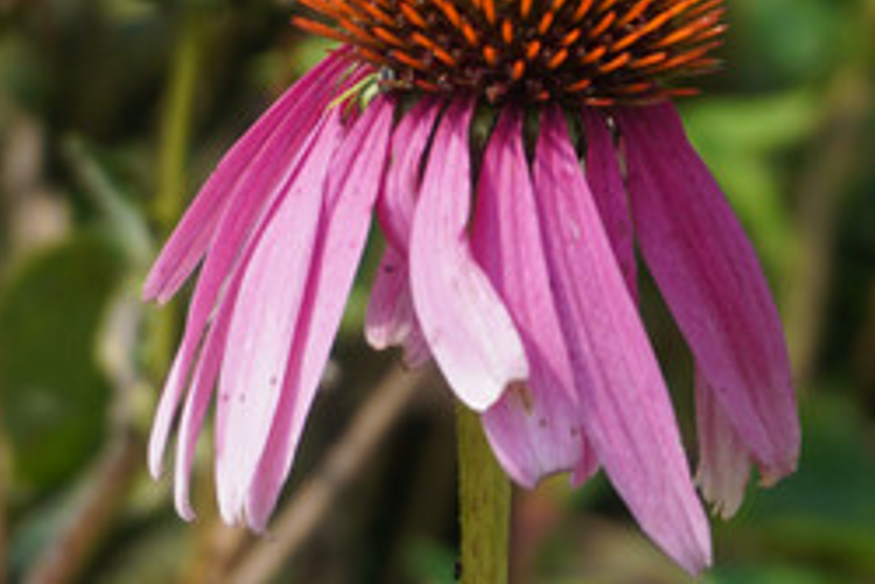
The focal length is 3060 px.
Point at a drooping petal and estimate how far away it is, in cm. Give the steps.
Location: (614, 358)
Endpoints: (547, 110), (691, 571)
Size in the image = √((691 − 547)² + (571 − 110)²) = 483 px
Physical size ≈ 3.8 cm
Distance = focal length × physical size ÷ size in the image = 3060 × 3.8 ÷ 483 = 24.1 cm
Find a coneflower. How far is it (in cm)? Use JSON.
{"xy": [488, 194], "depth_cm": 25.1}
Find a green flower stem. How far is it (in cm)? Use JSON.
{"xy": [176, 148], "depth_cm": 32.9}
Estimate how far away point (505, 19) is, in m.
0.263
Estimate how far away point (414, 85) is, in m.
0.264
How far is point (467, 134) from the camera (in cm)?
25.6
